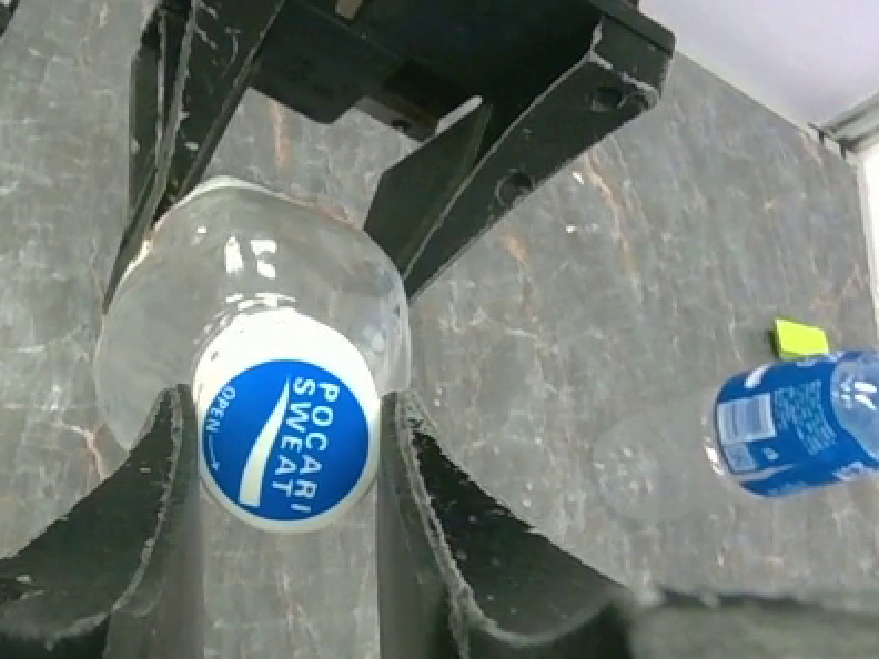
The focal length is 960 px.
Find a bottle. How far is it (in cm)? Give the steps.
Location: (809, 422)
Edges: (775, 365), (802, 491)
Apparent size = √((802 − 775)² + (491 − 365)²) = 129 px
Actual size ≈ 6.3 cm
Distance from the camera = focal length × actual size / apparent size = 960 × 6.3 / 129 = 46.9 cm
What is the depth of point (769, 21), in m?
0.850
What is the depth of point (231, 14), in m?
0.207
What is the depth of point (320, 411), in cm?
13.5
